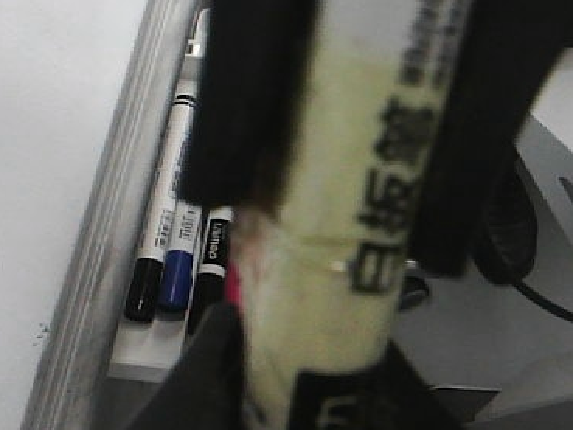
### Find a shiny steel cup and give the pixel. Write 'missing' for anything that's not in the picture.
missing

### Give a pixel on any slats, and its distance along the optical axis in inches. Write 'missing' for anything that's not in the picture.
missing

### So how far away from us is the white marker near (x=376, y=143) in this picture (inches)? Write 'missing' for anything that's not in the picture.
around 3.5 inches

